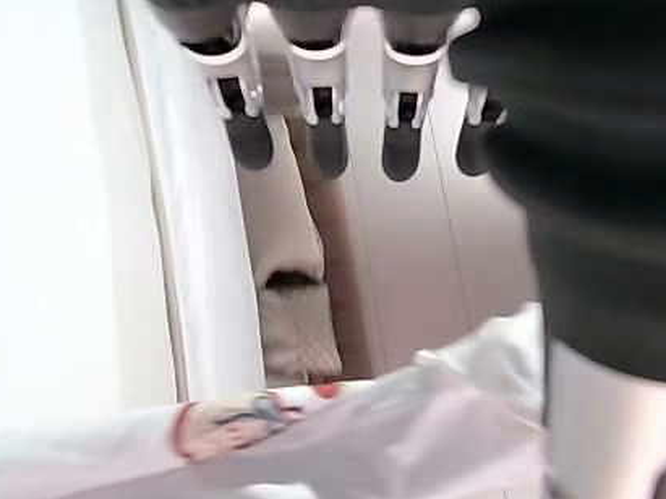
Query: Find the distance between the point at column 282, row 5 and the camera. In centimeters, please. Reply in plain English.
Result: About 8.7 cm.
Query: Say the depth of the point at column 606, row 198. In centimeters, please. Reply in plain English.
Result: Approximately 6.5 cm.
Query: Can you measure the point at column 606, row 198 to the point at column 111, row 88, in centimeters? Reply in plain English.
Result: It comes to 108.5 cm.
